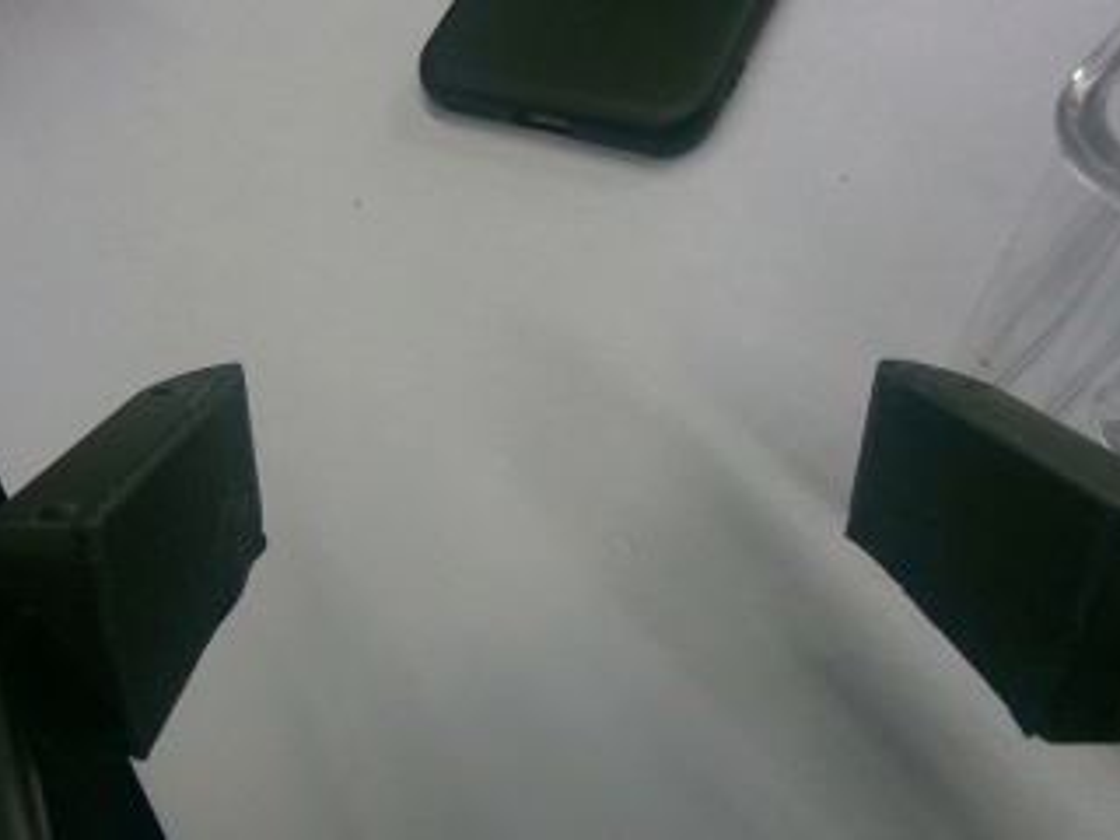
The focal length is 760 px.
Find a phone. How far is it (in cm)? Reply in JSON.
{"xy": [600, 71], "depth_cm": 17.2}
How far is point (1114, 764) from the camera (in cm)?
10.8
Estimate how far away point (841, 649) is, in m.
0.124
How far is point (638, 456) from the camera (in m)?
0.146
